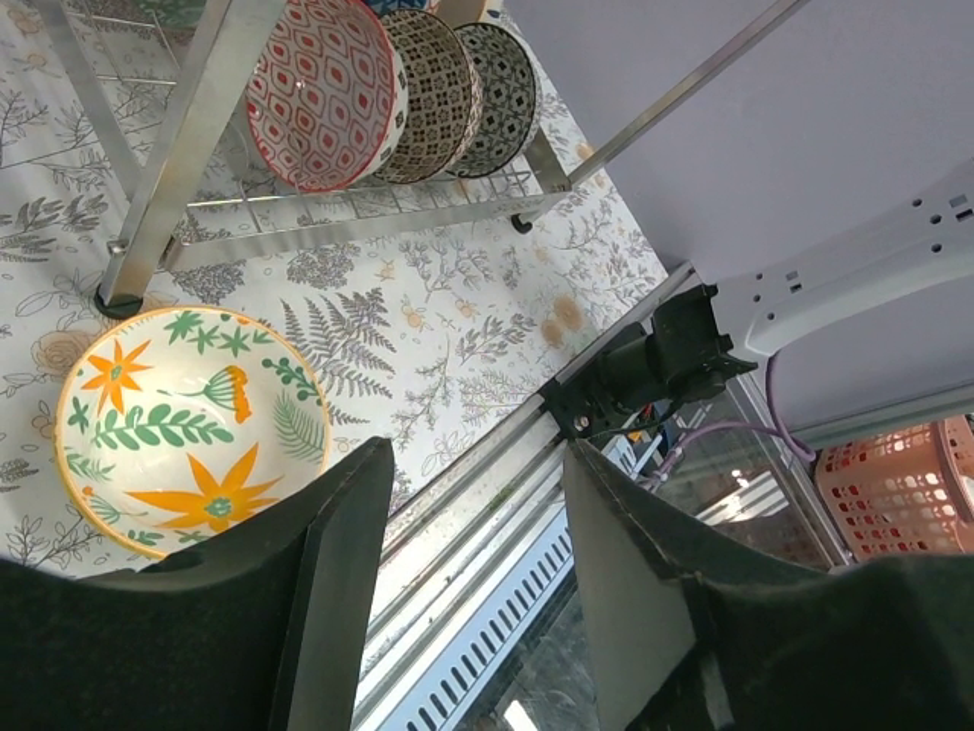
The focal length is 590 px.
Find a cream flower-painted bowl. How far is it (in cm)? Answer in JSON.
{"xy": [190, 425], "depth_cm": 31.7}
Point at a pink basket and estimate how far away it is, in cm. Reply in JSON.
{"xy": [894, 494], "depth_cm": 76.1}
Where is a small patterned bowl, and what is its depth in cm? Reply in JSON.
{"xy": [442, 76], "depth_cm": 39.8}
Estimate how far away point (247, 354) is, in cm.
31.8
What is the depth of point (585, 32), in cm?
76.2
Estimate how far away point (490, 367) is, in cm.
50.7
